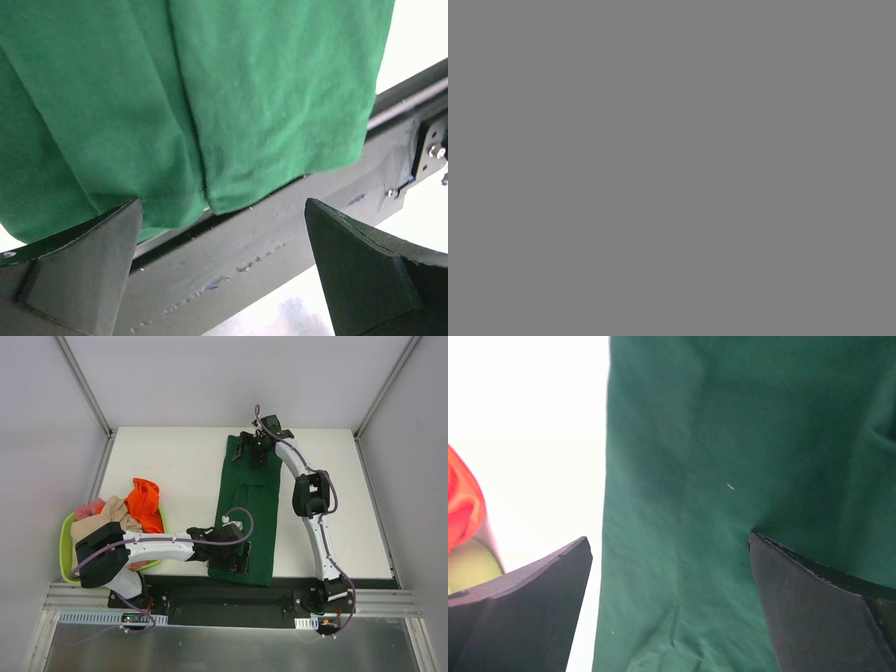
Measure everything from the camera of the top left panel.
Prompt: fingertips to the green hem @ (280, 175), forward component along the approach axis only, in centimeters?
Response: Approximately 4 centimeters.

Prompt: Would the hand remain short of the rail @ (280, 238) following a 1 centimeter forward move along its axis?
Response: Yes.

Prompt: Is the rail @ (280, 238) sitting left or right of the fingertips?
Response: Right.

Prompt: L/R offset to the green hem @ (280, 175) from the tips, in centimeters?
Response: Right by 4 centimeters.

